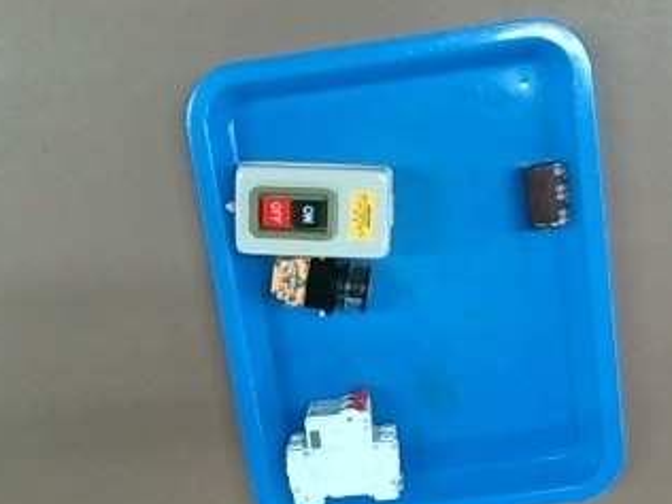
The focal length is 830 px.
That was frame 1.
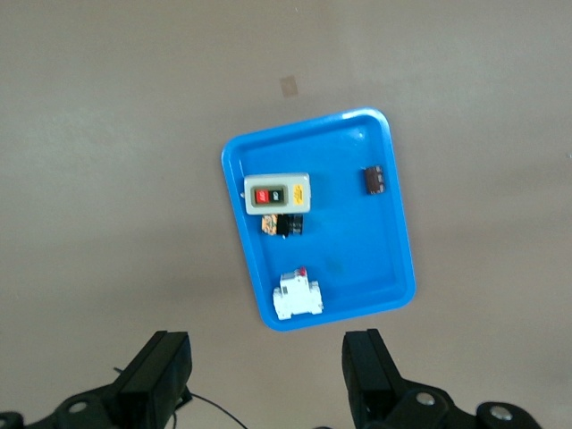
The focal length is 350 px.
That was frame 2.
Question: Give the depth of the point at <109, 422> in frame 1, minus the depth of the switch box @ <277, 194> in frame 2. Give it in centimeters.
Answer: 8.9cm

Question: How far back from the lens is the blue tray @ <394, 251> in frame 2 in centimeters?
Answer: 58.1cm

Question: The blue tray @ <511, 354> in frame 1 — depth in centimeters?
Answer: 58.4cm

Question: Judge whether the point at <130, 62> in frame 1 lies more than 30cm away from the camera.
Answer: yes

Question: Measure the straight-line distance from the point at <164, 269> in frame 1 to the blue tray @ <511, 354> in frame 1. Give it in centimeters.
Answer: 25.4cm

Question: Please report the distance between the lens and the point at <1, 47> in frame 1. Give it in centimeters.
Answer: 57.1cm

